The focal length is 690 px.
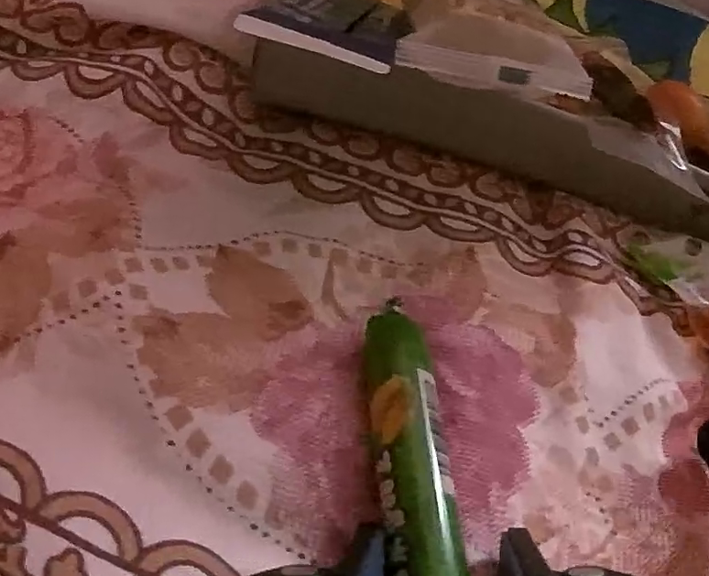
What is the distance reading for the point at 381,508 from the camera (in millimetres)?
163

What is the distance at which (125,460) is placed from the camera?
151mm

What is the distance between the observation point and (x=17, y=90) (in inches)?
8.80

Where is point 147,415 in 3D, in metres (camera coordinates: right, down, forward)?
(-0.052, 0.030, 0.160)

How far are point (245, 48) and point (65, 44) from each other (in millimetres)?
71

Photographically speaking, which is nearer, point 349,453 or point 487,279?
point 349,453

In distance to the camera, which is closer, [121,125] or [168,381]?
[168,381]

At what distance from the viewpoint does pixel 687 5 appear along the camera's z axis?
44.7 centimetres

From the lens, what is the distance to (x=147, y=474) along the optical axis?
150 millimetres

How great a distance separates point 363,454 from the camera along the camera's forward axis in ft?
0.565

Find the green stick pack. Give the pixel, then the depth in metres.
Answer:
(423,477), 0.149 metres

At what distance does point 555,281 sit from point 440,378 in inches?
2.58

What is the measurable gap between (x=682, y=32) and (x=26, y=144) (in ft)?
1.422

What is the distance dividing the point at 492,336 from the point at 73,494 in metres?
0.130

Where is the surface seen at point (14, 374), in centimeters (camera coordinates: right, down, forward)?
(-8.6, 1.9, 15.6)

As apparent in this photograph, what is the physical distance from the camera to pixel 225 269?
20.2 centimetres

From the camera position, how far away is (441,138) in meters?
0.259

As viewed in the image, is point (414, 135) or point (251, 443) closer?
point (251, 443)
